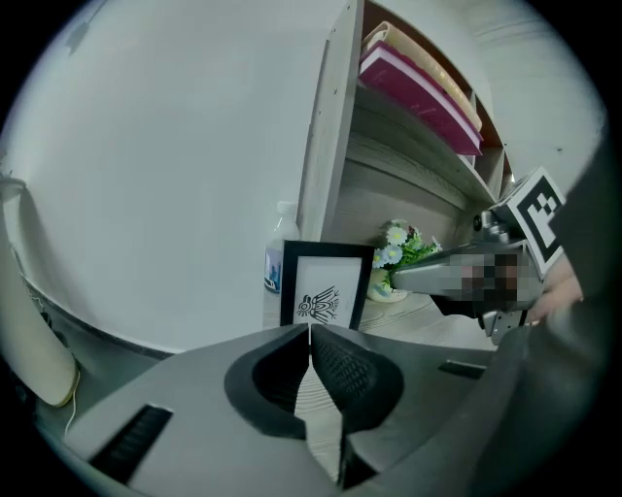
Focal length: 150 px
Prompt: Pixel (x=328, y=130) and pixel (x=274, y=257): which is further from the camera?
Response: pixel (x=274, y=257)

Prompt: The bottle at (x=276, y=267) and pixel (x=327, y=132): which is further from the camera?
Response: the bottle at (x=276, y=267)

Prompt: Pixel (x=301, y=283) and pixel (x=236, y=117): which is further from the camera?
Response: pixel (x=236, y=117)

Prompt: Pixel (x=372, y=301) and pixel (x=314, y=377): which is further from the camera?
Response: pixel (x=372, y=301)

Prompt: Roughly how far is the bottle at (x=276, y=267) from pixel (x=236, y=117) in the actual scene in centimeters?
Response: 28.3cm

